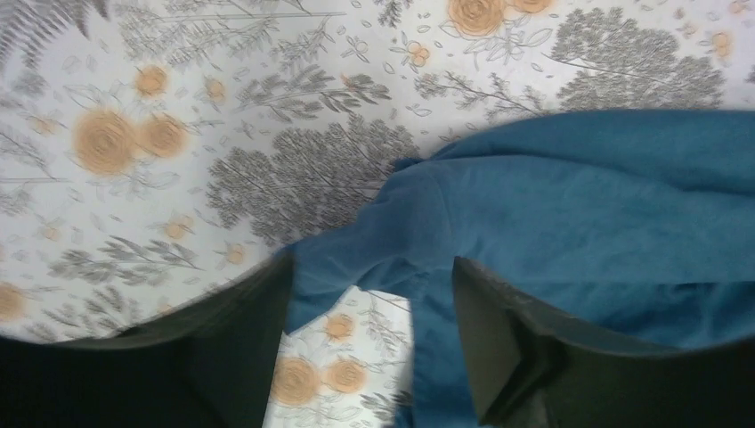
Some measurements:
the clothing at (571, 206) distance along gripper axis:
3.9 inches
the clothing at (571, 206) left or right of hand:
right
